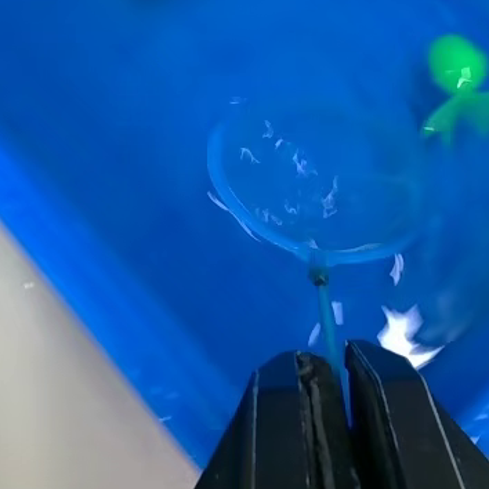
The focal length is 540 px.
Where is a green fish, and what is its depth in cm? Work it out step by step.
Pixel: (459, 66)
Opposite edges: (430, 68), (488, 132)
Span in the image = sqrt((488 - 430)**2 + (132 - 68)**2) = 86 px
Actual span ~ 3.2 cm
Depth = focal length * actual span / span in the image = 540 * 3.2 / 86 = 20.1 cm
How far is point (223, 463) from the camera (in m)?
0.064
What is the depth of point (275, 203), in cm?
17.2
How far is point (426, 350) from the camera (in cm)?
17.2
